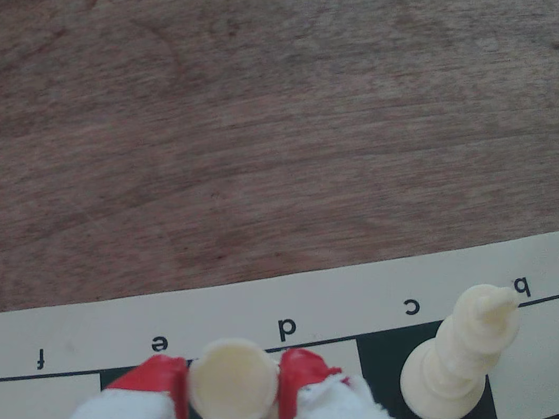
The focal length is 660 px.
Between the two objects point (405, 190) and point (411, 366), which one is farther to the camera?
point (405, 190)

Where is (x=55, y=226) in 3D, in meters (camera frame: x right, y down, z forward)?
(-0.075, 0.005, 0.209)

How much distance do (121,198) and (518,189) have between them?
0.446 feet

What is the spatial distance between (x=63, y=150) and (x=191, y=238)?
0.208 ft

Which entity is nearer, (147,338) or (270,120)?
(147,338)

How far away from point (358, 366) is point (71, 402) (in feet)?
0.27

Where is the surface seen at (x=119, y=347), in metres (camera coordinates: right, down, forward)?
(-0.047, 0.041, 0.184)

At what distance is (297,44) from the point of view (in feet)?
0.82

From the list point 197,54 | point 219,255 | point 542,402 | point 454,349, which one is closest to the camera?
point 454,349

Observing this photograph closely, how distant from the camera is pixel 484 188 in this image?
0.21 metres

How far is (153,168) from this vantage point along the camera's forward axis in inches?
8.64

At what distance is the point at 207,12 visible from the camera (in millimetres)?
262

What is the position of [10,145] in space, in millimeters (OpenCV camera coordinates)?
(-101, -26, 230)

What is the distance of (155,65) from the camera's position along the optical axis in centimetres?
24.7

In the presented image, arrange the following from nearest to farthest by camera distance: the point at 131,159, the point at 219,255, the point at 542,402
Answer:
the point at 542,402 < the point at 219,255 < the point at 131,159

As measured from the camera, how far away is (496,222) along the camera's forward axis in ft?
0.67

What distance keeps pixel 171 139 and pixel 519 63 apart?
14.3 centimetres

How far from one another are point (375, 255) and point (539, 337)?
6.0 centimetres

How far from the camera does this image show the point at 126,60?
0.25m

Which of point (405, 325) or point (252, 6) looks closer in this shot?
point (405, 325)

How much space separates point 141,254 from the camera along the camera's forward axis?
0.20 m

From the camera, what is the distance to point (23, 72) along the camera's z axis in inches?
9.88

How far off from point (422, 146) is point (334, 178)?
0.03m
